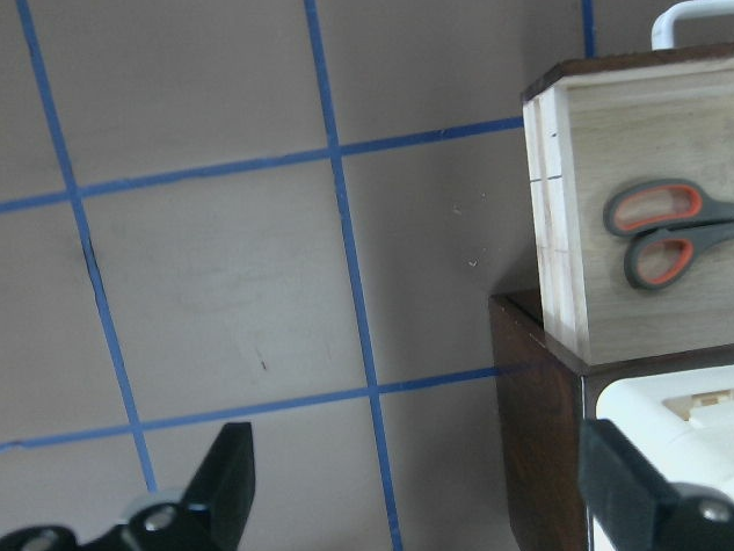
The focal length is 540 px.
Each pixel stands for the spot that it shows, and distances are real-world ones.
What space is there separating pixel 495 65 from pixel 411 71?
0.253ft

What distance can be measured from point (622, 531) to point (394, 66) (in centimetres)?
44.8

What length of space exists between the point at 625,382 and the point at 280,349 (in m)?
0.315

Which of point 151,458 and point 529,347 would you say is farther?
point 151,458

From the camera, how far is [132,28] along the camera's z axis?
47.7cm

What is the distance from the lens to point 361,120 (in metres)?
0.492

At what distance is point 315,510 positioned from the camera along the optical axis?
559 mm

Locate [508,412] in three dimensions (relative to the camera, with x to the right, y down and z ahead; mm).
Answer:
(135, 131, 512)

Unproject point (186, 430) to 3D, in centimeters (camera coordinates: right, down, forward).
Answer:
(-18.1, 15.6, 54.0)

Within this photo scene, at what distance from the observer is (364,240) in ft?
1.676

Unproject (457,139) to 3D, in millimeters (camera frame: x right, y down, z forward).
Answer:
(84, -126, 496)

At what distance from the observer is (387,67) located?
48.5 centimetres

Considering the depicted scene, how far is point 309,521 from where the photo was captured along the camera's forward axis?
560 millimetres

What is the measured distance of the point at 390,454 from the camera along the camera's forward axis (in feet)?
1.802

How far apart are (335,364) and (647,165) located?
323mm

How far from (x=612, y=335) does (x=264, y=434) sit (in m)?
0.340

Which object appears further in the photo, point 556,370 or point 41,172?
point 41,172

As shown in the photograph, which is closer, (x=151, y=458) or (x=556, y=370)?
(x=556, y=370)

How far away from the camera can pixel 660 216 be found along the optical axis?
38.4cm

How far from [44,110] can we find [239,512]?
1.636 ft

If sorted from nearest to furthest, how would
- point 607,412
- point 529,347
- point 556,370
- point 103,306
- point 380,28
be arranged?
point 607,412
point 556,370
point 529,347
point 380,28
point 103,306

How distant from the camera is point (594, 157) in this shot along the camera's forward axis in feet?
1.259

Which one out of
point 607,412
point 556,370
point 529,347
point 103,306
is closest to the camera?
point 607,412
